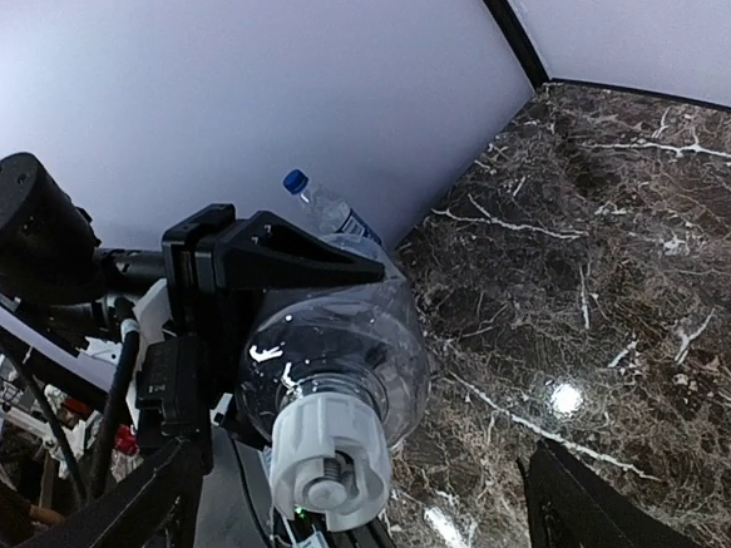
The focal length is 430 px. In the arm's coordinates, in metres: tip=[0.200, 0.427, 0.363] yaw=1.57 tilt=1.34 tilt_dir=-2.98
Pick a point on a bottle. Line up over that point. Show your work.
Bottle: pixel (334, 360)
Going straight down, the gripper lands at: (372, 470)
Error right in the picture ~ -0.017 m
Error up in the picture ~ 0.041 m
Picture right, in the arm's axes = (cos(yaw), sin(yaw)) = (cos(1.57), sin(1.57)) = (0.001, 1.000)
Picture up, in the arm's axes = (-sin(yaw), cos(yaw)) = (-1.000, 0.001)
Move = error right * picture right + error up * picture up = -0.017 * (0.001, 1.000) + 0.041 * (-1.000, 0.001) = (-0.041, -0.017) m
Target = tip + move = (0.200, 0.427) + (-0.041, -0.017) = (0.159, 0.410) m
Distance to move = sqrt((-0.041)**2 + (-0.017)**2) = 0.044 m
Lined up already (within 0.02 m)? 0.044 >= 0.02, so no
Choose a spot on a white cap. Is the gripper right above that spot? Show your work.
White cap: pixel (331, 467)
Going straight down, the gripper lands at: (372, 470)
Error right in the picture ~ -0.008 m
Error up in the picture ~ 0.001 m
Picture right, in the arm's axes = (cos(yaw), sin(yaw)) = (cos(1.57), sin(1.57)) = (0.001, 1.000)
Picture up, in the arm's axes = (-sin(yaw), cos(yaw)) = (-1.000, 0.001)
Move = error right * picture right + error up * picture up = -0.008 * (0.001, 1.000) + 0.001 * (-1.000, 0.001) = (-0.001, -0.008) m
Target = tip + move = (0.200, 0.427) + (-0.001, -0.008) = (0.199, 0.419) m
Distance to move = sqrt((-0.001)**2 + (-0.008)**2) = 0.008 m
Lined up (within 0.02 m)? 0.008 < 0.02, so yes
